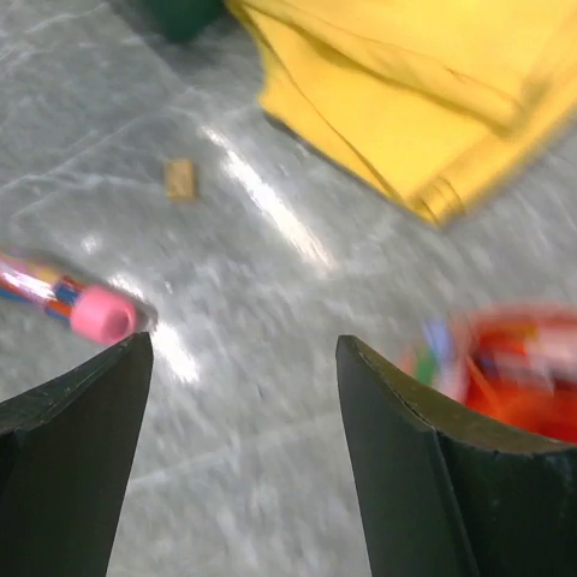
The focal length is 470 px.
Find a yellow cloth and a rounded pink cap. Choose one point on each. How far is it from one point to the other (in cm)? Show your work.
Yellow cloth: at (429, 96), depth: about 34.8 cm
Rounded pink cap: at (102, 317), depth: about 35.6 cm
Gap across the image: about 29.5 cm
Depth gap = 35.6 - 34.8 = 0.8 cm
Straight-line distance = sqrt(gap across the image^2 + depth gap^2) = sqrt(29.5^2 + 0.8^2) = 29.5 cm
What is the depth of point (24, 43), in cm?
44.9
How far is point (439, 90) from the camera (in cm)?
33.6
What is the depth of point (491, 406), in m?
0.239
